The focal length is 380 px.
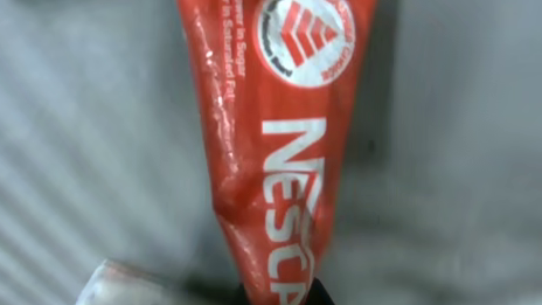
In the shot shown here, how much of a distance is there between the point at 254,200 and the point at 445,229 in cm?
5.2

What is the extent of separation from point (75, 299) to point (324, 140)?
0.312 feet

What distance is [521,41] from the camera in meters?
0.066

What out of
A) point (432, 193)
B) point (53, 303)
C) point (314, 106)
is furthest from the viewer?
point (53, 303)

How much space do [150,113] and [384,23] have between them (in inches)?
1.94

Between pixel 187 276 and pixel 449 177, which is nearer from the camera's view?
pixel 449 177

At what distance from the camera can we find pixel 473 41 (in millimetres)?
67

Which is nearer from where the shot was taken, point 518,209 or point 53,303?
point 518,209

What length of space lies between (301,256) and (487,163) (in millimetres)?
45

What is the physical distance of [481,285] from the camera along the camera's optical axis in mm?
97

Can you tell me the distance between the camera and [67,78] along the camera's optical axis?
0.078 meters

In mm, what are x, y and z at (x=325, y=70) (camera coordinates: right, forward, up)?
(9, 62, 13)

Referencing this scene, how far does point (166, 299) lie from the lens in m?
0.100

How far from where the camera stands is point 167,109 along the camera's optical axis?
7.9 centimetres

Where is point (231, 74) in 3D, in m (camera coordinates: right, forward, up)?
(-0.006, 0.061, 0.012)

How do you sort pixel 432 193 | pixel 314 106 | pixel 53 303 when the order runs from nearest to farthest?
pixel 314 106 < pixel 432 193 < pixel 53 303

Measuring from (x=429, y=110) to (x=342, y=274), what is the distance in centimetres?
4.9

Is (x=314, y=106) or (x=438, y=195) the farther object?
(x=438, y=195)

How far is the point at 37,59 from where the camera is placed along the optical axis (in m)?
0.076

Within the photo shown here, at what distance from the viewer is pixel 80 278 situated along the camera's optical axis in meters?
0.108

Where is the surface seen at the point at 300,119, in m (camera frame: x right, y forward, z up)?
(0.005, 0.062, 0.005)

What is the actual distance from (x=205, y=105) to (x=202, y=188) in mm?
29

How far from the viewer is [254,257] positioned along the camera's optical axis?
67 mm
